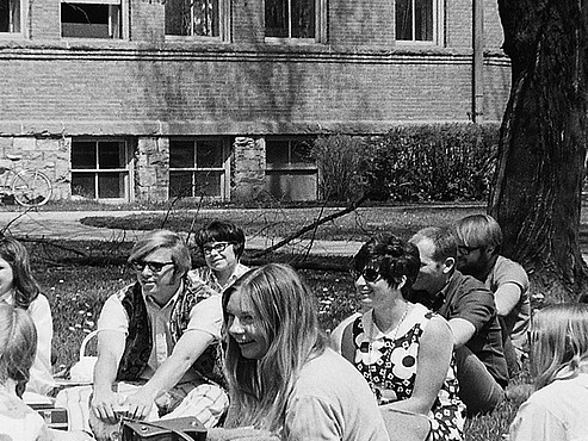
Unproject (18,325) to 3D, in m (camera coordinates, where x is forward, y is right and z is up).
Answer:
(4.76, -0.91, -0.35)

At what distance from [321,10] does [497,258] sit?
2074cm

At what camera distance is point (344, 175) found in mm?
28356

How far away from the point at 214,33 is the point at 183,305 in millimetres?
20924

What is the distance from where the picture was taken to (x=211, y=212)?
2448 centimetres

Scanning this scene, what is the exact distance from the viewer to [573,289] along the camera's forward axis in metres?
12.9

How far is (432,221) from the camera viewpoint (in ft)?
72.7

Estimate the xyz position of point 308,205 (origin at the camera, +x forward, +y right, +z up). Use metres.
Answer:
(26.69, 0.26, 0.28)

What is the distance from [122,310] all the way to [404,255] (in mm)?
1753

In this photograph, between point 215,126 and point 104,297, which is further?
point 215,126

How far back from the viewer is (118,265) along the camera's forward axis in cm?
1600

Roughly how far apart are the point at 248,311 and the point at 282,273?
0.18 meters

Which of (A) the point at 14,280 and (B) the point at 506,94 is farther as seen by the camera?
(B) the point at 506,94

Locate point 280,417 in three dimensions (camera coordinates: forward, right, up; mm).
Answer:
(5135, -48, -697)

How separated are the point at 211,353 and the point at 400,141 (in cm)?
2103

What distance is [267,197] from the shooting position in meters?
29.0

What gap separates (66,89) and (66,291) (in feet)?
45.2

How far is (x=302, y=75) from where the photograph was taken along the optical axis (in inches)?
1140

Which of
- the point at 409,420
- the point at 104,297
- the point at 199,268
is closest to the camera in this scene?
the point at 409,420

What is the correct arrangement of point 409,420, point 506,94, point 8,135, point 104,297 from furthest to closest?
point 506,94 > point 8,135 > point 104,297 > point 409,420

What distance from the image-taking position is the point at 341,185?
93.2ft

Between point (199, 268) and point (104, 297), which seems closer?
point (199, 268)

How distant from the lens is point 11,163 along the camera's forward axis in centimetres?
2636
